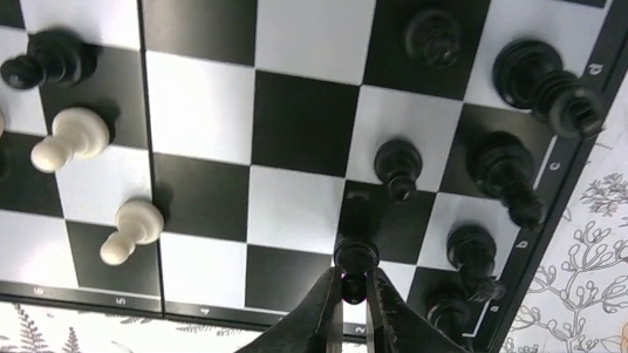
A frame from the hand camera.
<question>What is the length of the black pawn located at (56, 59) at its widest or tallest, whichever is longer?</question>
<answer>That's around 24 mm.</answer>
